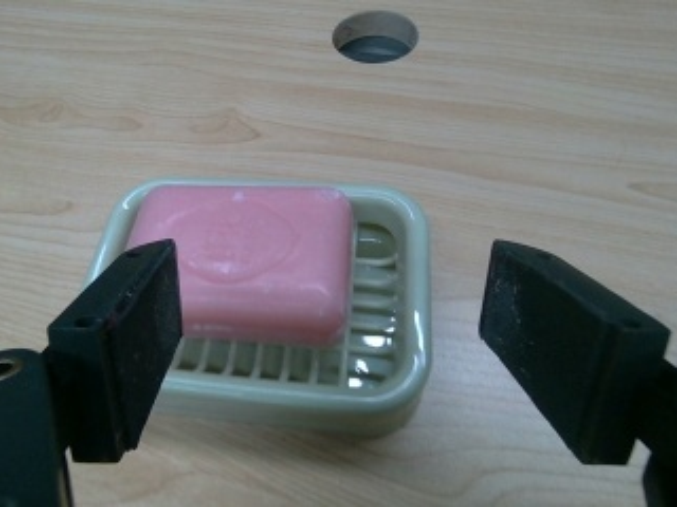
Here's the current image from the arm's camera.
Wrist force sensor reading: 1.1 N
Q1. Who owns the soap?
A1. Can't tell from the photo.

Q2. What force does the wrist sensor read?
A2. 1.1 N

Q3. Looking at this photo, what's the depth of pixel <138, 347>? No need to be exact. Reply in plain English.
A3. I'd say 3 inches.

Q4. How far off is the pink soap bar located at <238, 260> from whoever took this picture? No need to be exact. Reply in plain English.
A4. Around 6 inches.

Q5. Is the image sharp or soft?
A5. The image is slightly soft and grainy, though the main objects are clear.

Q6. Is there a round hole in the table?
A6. Yes, near the top.

